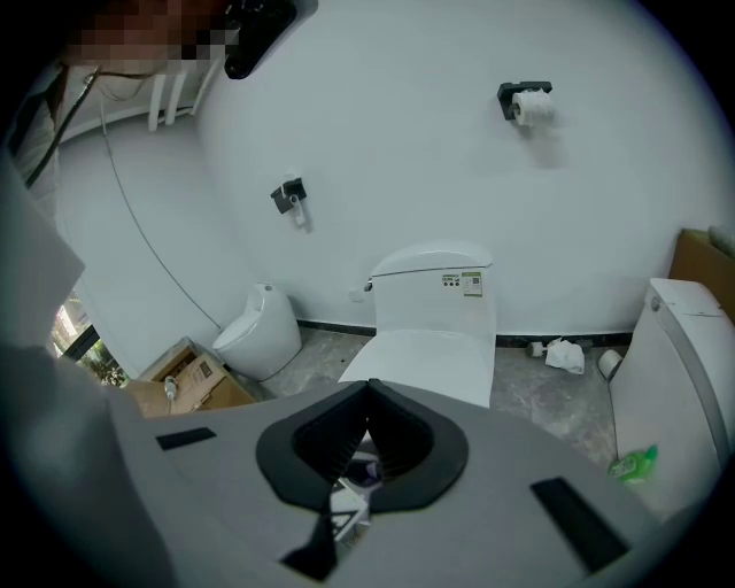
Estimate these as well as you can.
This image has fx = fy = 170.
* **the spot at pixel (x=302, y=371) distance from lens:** 43.5 in
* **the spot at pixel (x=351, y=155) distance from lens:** 24.5 in
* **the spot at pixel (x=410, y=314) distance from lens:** 21.7 in
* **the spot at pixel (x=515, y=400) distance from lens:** 20.9 in
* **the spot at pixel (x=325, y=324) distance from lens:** 55.4 in
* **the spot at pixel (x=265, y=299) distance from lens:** 42.7 in
